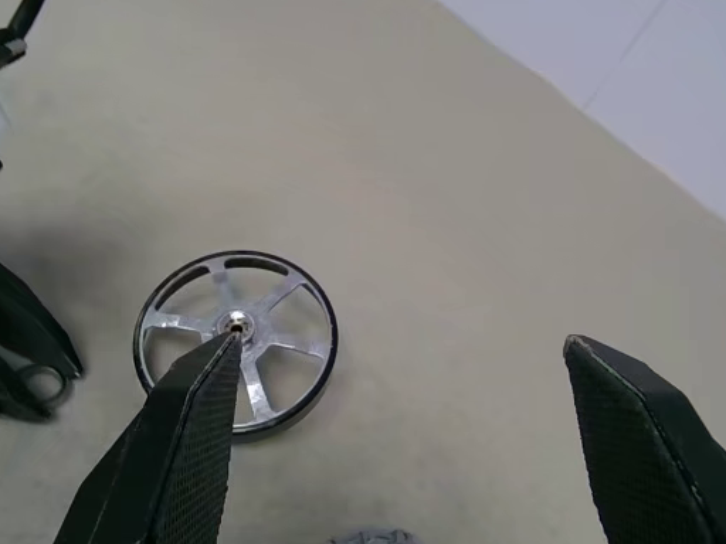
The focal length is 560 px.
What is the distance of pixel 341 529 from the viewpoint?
21.5 cm

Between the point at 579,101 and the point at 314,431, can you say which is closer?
the point at 314,431

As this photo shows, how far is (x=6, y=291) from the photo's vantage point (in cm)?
19.3

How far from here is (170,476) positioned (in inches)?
2.62

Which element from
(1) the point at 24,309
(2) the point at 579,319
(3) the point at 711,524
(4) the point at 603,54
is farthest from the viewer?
(4) the point at 603,54

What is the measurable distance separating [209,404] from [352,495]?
162 mm

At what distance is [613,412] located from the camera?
0.086 m

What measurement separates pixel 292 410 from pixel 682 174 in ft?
1.333

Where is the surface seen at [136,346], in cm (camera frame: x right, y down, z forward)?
(-9.1, 3.0, 22.1)

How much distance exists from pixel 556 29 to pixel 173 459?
0.528 metres

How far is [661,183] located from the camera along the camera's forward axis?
0.505 m

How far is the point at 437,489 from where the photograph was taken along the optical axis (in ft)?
0.794

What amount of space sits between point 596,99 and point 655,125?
2.14 inches

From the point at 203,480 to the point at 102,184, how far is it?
253 mm

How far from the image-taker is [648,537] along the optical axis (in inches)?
2.94

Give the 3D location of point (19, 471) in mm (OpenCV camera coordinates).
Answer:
(-119, 69, 187)

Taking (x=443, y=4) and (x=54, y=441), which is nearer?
(x=54, y=441)

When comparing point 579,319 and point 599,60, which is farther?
point 599,60

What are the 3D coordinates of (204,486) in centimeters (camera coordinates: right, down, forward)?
(-2.3, 3.1, 7.8)

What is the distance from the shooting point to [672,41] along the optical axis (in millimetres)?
445

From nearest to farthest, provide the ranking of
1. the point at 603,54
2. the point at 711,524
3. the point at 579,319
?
the point at 711,524 < the point at 579,319 < the point at 603,54

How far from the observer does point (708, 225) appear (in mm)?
481

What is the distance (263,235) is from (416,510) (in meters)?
0.162
